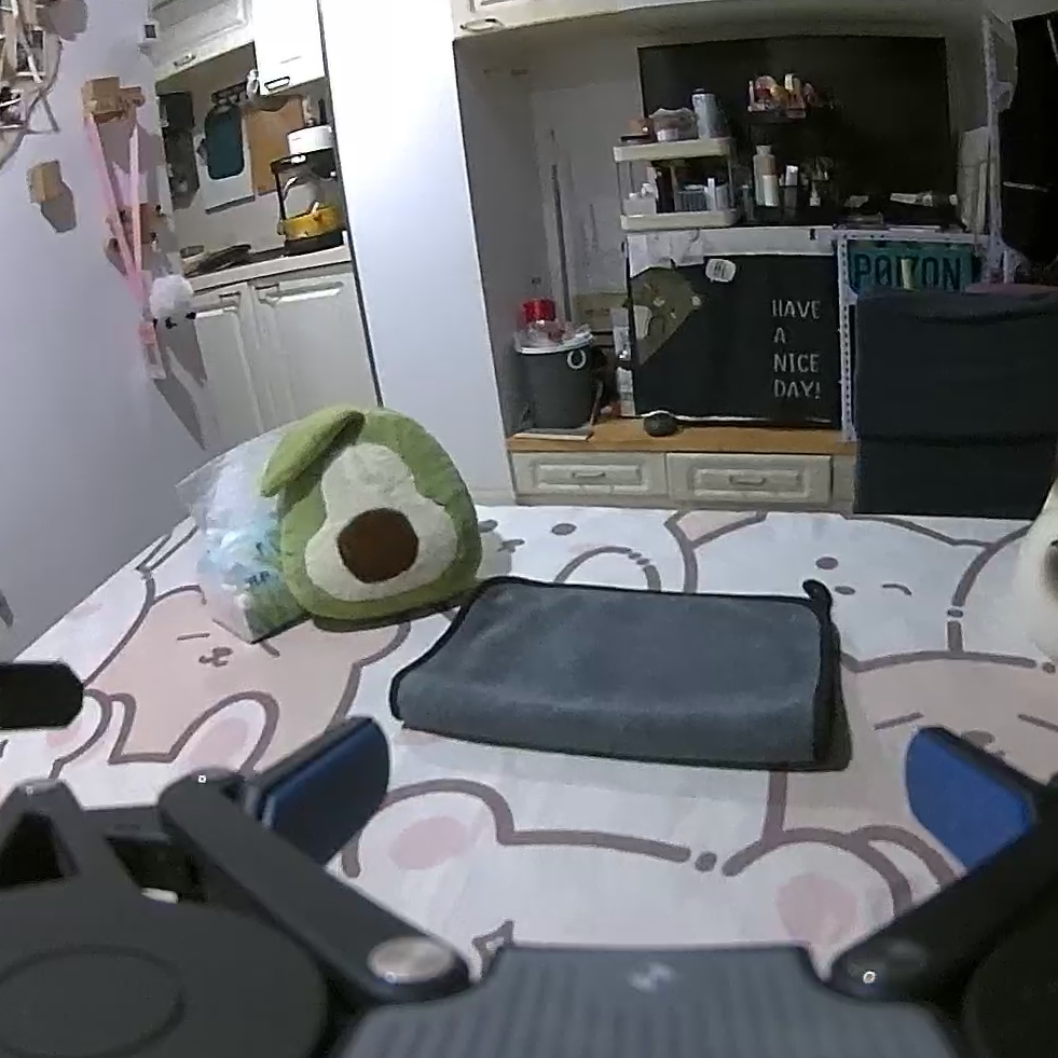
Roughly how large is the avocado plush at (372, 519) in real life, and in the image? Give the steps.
Physical size ≈ 18.6 cm
Endpoints: (344, 407), (397, 615)
Size in the image = √((397 - 344)² + (615 - 407)²) = 215 px
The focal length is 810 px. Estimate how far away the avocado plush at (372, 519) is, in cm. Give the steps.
Distance = focal length × physical size / size in the image = 810 × 18.6 / 215 = 70.1 cm
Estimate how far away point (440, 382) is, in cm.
243.7
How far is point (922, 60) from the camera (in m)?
2.021
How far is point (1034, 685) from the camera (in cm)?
52.2
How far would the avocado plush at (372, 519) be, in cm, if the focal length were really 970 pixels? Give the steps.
Distance = focal length × physical size / size in the image = 970 × 18.6 / 215 = 83.9 cm
